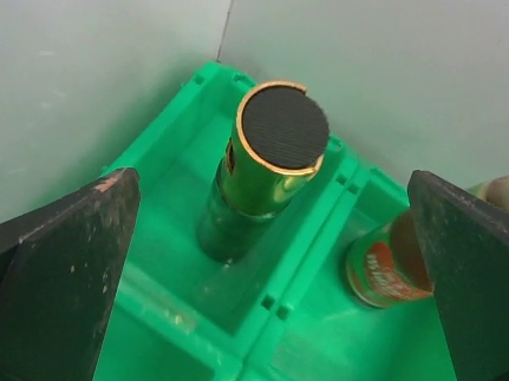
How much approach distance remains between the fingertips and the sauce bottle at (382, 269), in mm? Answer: 33
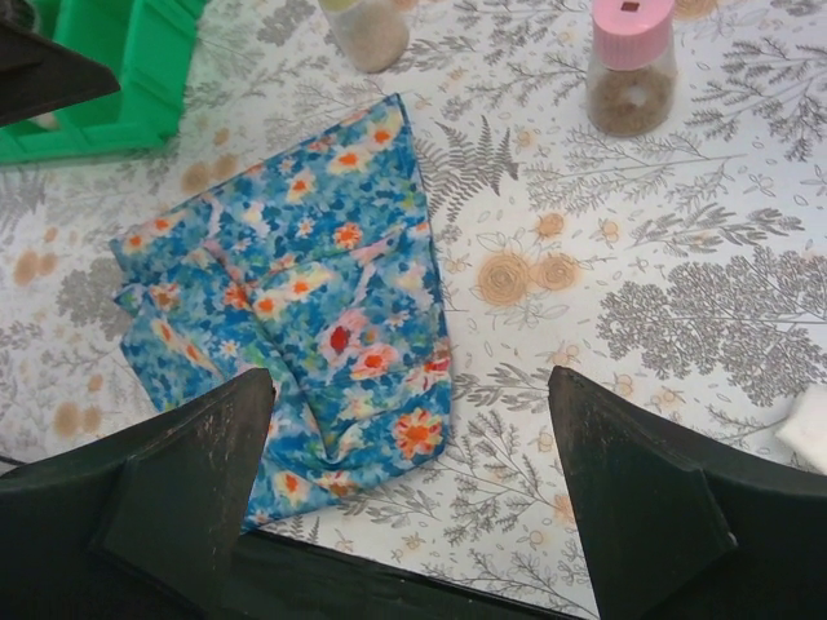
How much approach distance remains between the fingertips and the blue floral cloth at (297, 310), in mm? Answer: 216
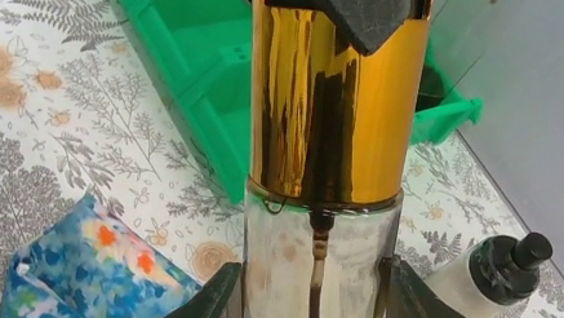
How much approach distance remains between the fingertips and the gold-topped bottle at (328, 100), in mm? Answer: 7
